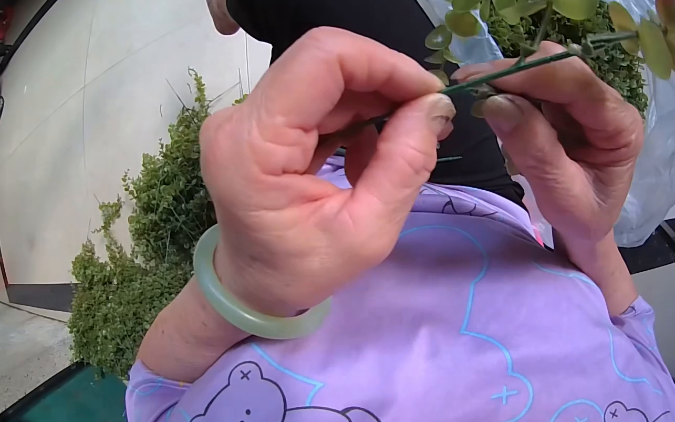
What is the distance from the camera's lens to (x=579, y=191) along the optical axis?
0.109m

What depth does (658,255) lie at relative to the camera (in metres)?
0.602

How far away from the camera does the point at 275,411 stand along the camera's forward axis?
0.448 feet

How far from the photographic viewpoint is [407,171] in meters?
0.098

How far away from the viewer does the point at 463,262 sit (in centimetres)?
19.1

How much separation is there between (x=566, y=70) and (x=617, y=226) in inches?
13.54

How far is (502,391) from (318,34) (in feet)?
0.592

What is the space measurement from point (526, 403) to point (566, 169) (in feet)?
0.407

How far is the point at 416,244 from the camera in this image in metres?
0.210

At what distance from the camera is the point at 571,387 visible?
0.126 m

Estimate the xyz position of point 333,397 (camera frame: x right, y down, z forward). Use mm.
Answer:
(-4, 92, 141)

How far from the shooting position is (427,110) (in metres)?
0.097

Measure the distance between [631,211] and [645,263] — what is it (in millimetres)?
632

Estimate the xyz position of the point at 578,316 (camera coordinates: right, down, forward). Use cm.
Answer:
(14.2, 6.1, 14.4)

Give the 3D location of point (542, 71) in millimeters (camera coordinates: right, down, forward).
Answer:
(72, -52, 90)

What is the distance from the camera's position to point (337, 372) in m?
0.149
